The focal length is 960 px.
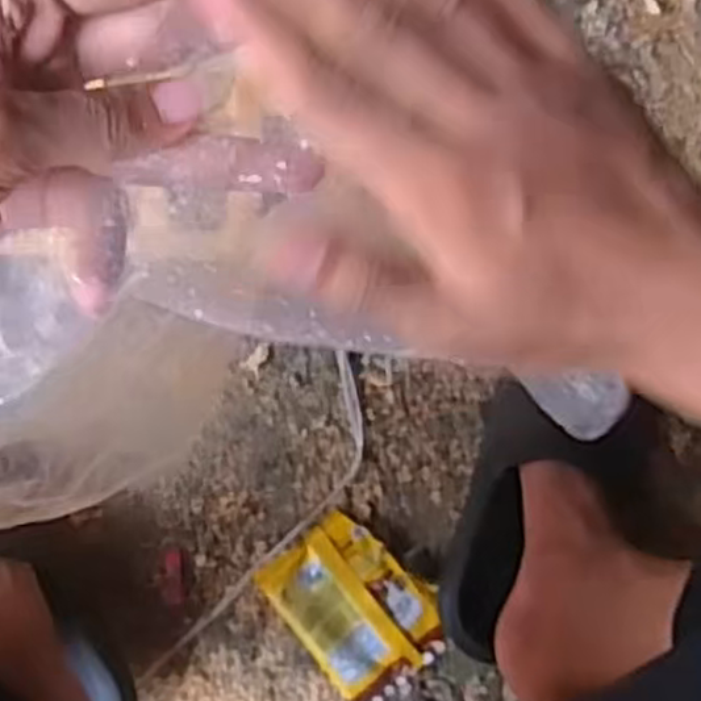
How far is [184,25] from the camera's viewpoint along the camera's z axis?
0.262 m

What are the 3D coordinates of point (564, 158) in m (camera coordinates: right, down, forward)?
(0.059, -0.055, 0.279)

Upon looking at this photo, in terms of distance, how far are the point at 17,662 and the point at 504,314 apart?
425 mm

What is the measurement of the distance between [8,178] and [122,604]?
574mm

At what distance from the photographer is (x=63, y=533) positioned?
72.9cm

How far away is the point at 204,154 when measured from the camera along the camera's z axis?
0.877 ft

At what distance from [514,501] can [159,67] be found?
55.6 centimetres

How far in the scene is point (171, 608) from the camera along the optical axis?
75.8 centimetres

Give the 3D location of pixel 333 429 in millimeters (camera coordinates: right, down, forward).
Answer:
(-17, 62, 779)

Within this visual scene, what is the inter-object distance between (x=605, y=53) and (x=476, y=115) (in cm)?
61.1

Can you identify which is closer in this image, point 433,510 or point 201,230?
point 201,230

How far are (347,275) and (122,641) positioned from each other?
1.843ft

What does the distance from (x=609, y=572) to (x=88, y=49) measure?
20.47 inches

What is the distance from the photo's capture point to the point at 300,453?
776 mm

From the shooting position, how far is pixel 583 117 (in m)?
0.288

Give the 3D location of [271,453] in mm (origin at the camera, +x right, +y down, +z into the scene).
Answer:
(-66, 81, 772)

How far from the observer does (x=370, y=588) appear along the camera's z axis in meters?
0.783

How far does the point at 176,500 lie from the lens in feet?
2.486

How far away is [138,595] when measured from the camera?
752mm
